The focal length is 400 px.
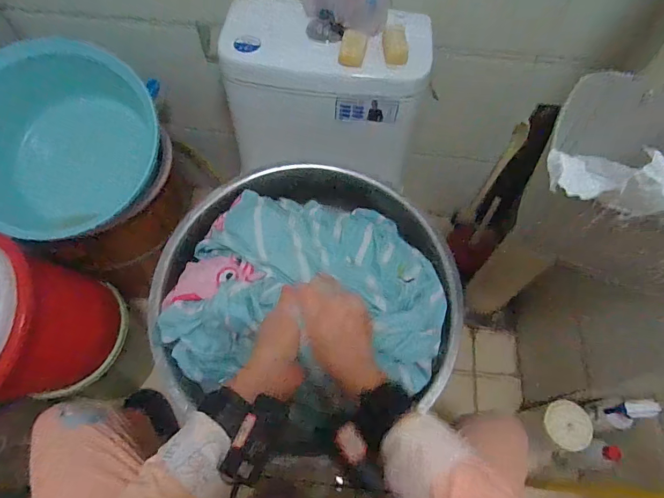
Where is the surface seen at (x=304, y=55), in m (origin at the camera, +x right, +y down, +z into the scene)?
(-0.047, -0.330, 0.689)

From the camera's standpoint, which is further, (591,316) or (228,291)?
(591,316)

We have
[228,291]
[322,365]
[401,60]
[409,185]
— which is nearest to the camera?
[322,365]

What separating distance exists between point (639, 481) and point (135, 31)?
5.047 feet

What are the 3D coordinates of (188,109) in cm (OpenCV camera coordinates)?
(-39.4, -38.3, 111.0)

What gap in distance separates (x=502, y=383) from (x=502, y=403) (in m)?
0.053

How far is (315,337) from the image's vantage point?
1.383 ft

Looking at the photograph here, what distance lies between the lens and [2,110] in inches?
31.15

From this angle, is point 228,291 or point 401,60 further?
point 401,60

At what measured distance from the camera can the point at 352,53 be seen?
0.648 metres

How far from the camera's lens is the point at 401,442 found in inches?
13.91

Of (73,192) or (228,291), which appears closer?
(228,291)

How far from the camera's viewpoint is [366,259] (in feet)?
1.944

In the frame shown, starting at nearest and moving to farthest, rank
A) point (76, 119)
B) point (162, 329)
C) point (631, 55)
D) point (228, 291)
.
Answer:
point (228, 291) < point (162, 329) < point (631, 55) < point (76, 119)

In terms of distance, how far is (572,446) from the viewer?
90.0cm

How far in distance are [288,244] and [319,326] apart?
0.200 metres

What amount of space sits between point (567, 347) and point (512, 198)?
0.377 meters

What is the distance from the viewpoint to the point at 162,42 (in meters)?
1.027

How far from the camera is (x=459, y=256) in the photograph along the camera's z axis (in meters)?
1.210

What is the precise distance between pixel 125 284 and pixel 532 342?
38.57 inches

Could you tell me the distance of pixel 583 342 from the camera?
2.771 feet

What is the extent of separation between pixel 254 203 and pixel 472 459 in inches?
18.05

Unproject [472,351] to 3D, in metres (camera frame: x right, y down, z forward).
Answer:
(0.404, 0.293, 1.158)
